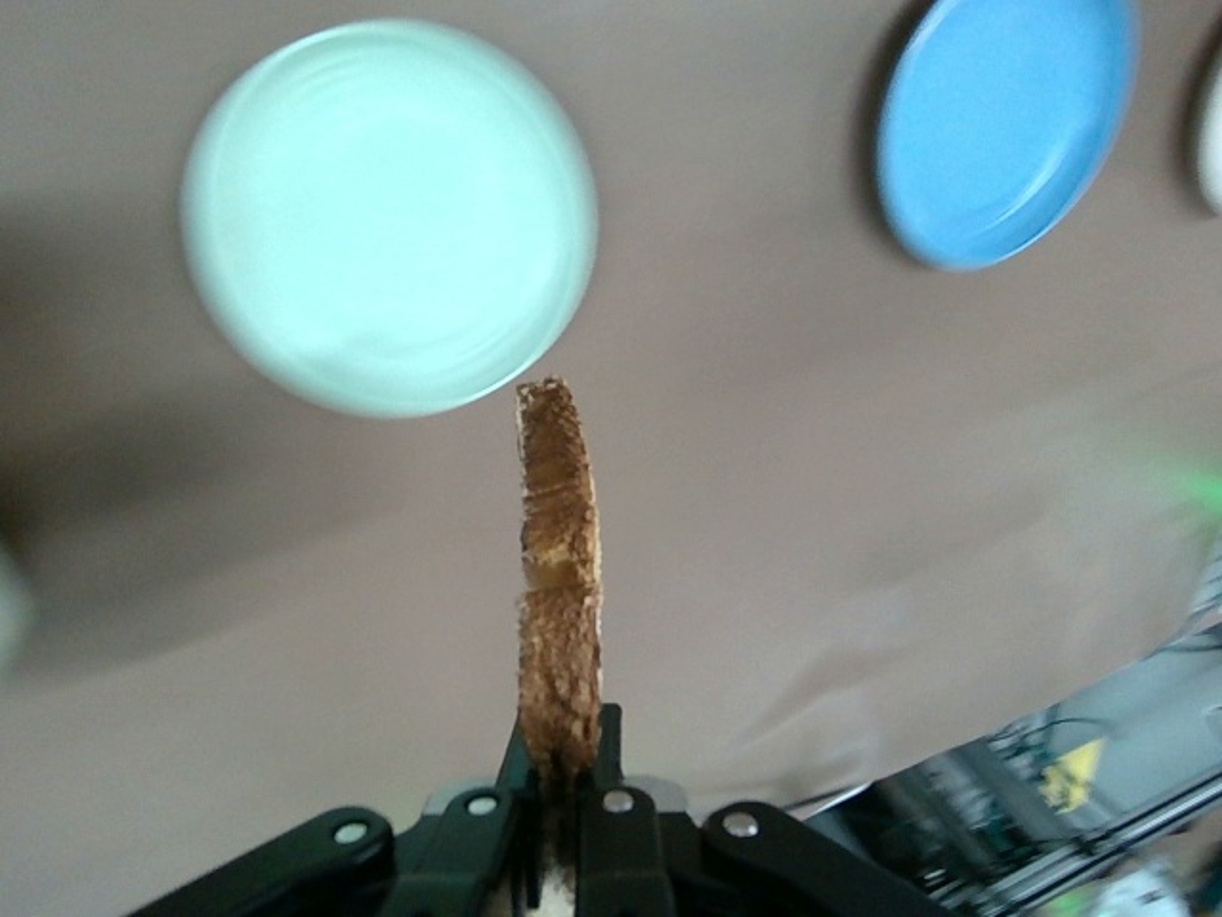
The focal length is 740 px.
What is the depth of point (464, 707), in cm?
59.3
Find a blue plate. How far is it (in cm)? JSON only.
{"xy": [1007, 123], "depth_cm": 50.8}
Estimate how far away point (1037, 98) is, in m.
0.508
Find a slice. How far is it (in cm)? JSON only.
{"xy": [558, 574], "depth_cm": 14.2}
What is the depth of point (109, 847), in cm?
53.2
